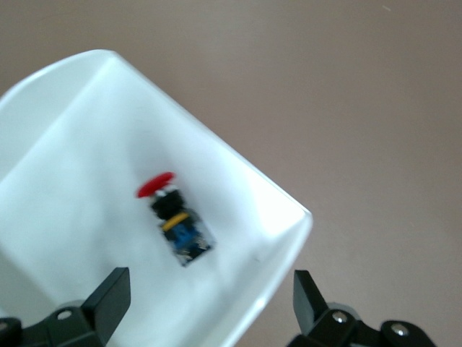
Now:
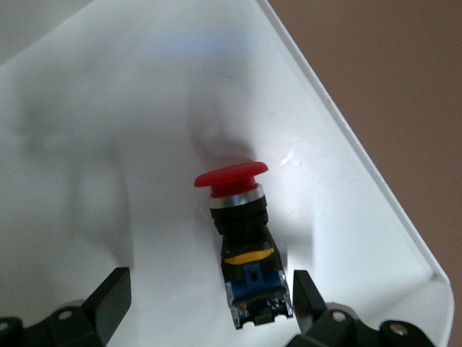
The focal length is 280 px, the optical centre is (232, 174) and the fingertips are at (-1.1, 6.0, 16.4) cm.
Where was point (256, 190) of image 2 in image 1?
[170, 186]
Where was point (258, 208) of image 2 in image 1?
[174, 195]
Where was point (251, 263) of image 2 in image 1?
[177, 226]
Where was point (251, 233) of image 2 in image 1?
[173, 210]
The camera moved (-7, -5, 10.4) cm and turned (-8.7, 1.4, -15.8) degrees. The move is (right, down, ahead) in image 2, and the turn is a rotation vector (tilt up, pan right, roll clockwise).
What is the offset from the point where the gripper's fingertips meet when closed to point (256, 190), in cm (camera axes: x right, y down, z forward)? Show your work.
Match in image 1: (170, 186)
Lens distortion: small
With the camera's turn undone = (170, 186) rotated by (8.7, -1.4, 15.8) degrees = (167, 125)
Shift in x = 167 − 256 = -89 px
Pixels from centre = 167 − 232 = -65 px
Depth = (focal length × move right − pixels from centre × move ahead) ÷ shift = (280 × (-7) − (-65) × 10.4) ÷ (-89) = (-1960 − (-676)) ÷ (-89) = -1284 ÷ (-89) = 14.4 cm
Right of the camera = (x − centre x) × depth ÷ focal length = (256 − 232) × 14.4 ÷ 280 = 1.2 cm
Down from the camera = (y − centre y) × depth ÷ focal length = (190 − 174) × 14.4 ÷ 280 = 0.8 cm
From the fingertips = (right, down, depth) − fingertips = (1.2, 0.8, 14.4) − (-1.1, 6.0, 16.4) = (2.3, -5.2, -2.0) cm
Between the fingers? no
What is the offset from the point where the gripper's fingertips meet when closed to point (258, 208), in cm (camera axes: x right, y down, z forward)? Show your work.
Match in image 1: (174, 195)
Lens distortion: small
With the camera's turn undone = (174, 195) rotated by (8.7, -1.4, 15.8) degrees = (169, 135)
Shift in x = 169 − 258 = -89 px
Pixels from centre = 169 − 232 = -63 px
Depth = (focal length × move right − pixels from centre × move ahead) ÷ shift = (280 × (-7) − (-63) × 10.4) ÷ (-89) = (-1960 − (-655.2)) ÷ (-89) = -1304.8 ÷ (-89) = 14.7 cm
Right of the camera = (x − centre x) × depth ÷ focal length = (258 − 232) × 14.7 ÷ 280 = 1.4 cm
Down from the camera = (y − centre y) × depth ÷ focal length = (208 − 174) × 14.7 ÷ 280 = 1.8 cm
From the fingertips = (right, down, depth) − fingertips = (1.4, 1.8, 14.7) − (-1.1, 6.0, 16.4) = (2.5, -4.2, -1.7) cm
Between the fingers? no
